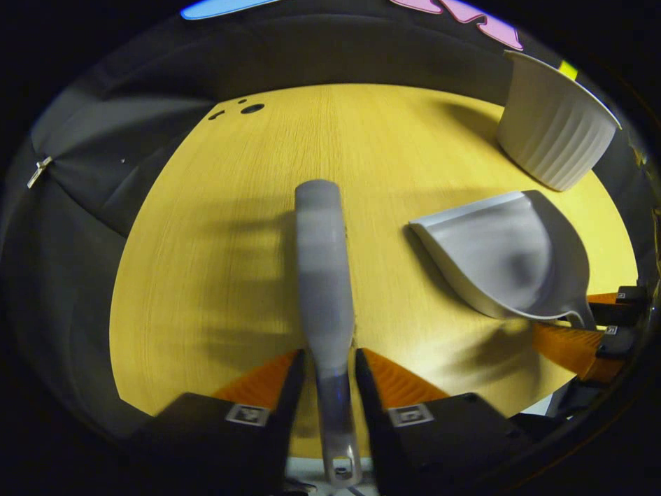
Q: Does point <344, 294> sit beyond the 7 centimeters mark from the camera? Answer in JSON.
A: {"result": true}
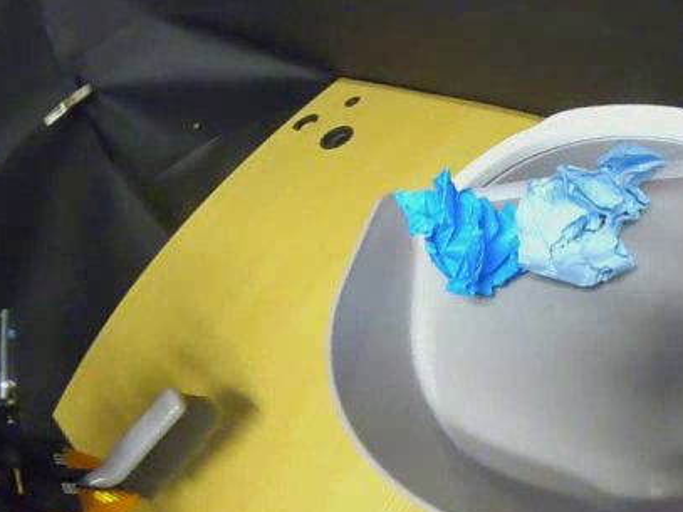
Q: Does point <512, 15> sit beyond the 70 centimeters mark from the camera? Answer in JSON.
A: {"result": false}
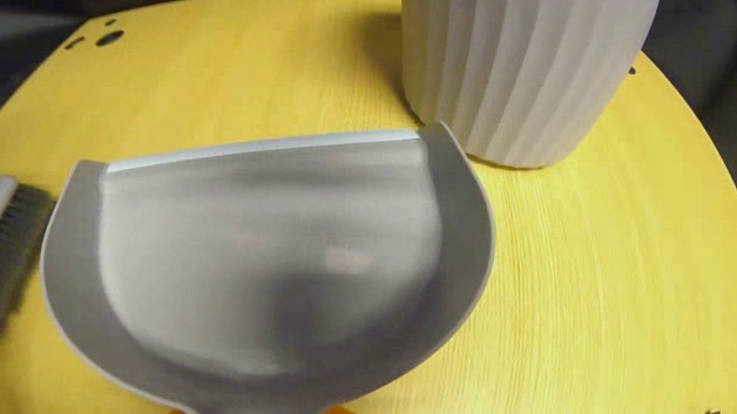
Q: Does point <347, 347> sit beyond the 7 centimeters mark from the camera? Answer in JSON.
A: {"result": true}
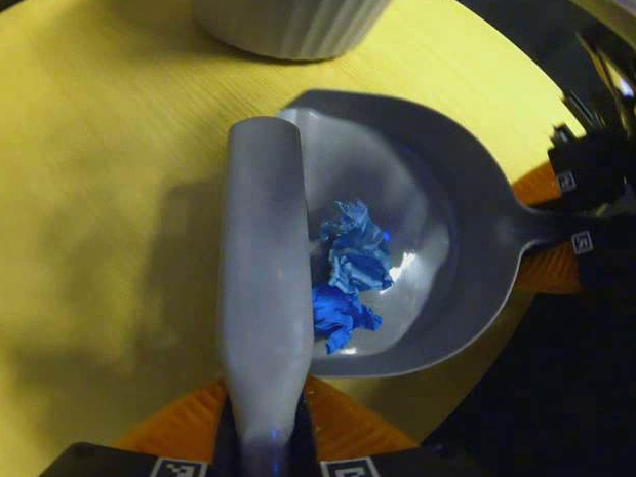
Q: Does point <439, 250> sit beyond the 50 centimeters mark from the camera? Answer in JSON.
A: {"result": false}
